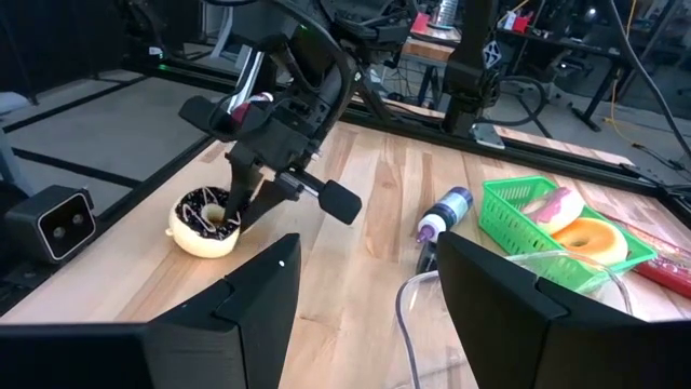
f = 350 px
**Question:** To crop this photo so the doughnut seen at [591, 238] is cut out but the small bottle seen at [447, 211] stays in, which side should be trimmed: right or left? Format: JSON
**Answer:** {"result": "right"}

**Question:** If you flipped this picture across its horizontal axis, on which side of the doughnut would the small bottle seen at [447, 211] be: right or left? Format: JSON
**Answer:** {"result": "left"}

**Question:** In photo terms, if a rope tied to the green basket seen at [522, 238] is pulled leftwards, does the green basket seen at [522, 238] move away from the centre or toward the centre? Format: JSON
**Answer:** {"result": "toward the centre"}

